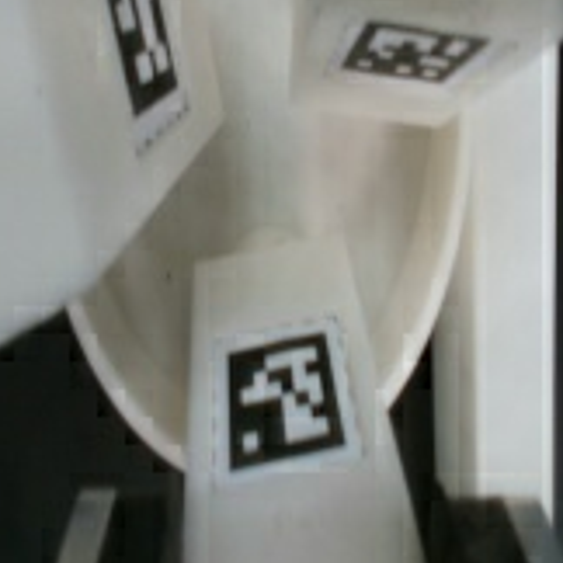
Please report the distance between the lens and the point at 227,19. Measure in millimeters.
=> about 150 mm
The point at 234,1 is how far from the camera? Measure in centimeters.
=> about 15.0 cm
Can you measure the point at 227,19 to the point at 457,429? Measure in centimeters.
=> about 9.1 cm
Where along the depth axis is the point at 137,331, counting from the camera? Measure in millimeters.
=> about 151 mm
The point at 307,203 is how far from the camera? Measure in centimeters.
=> about 15.6 cm
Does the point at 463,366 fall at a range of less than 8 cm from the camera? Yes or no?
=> no
